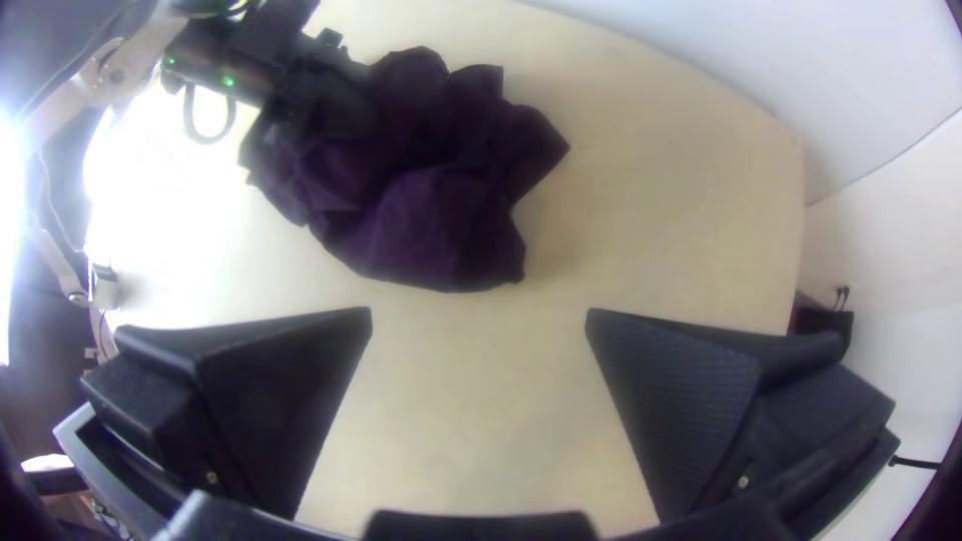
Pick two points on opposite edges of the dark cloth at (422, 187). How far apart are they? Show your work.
Real size ≈ 21.3 cm
Opposite edges: (341, 260), (516, 105)
Apparent size = √((516 − 341)² + (260 − 105)²) = 234 px
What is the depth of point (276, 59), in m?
0.188
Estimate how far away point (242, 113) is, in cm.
38.5
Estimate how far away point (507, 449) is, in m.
0.270
